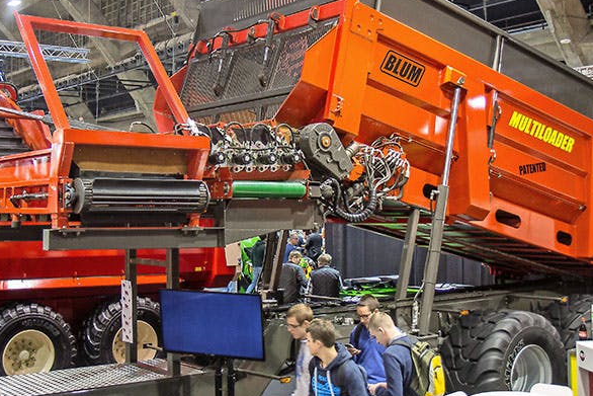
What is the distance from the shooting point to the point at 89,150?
15.2ft

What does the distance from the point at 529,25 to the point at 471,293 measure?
28.2ft

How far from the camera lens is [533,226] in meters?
7.57

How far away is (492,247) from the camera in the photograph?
8.03 meters

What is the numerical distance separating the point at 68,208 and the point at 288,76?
211 cm

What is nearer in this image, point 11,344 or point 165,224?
point 165,224

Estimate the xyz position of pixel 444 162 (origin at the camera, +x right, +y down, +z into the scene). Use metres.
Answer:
(1.23, -0.30, 6.62)

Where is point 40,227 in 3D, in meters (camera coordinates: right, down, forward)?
(-1.90, 0.22, 5.83)

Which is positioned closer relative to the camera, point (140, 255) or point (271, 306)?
point (271, 306)

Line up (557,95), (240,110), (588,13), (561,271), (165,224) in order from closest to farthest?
(165,224)
(240,110)
(557,95)
(561,271)
(588,13)

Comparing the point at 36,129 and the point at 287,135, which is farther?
the point at 36,129

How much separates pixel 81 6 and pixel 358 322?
1870 centimetres

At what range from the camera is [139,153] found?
487cm

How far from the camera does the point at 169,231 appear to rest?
5070mm

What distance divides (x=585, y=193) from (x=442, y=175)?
203 cm

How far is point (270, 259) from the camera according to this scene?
7.49 meters

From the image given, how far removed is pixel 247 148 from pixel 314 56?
0.92 m

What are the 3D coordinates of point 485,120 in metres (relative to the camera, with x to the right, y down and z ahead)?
(1.61, -0.67, 6.82)

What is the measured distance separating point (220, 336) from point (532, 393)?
2.33m

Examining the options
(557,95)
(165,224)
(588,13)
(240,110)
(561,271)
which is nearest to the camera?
(165,224)

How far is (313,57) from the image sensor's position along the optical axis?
5681 mm

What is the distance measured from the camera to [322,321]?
475cm

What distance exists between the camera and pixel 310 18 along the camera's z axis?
5921 mm
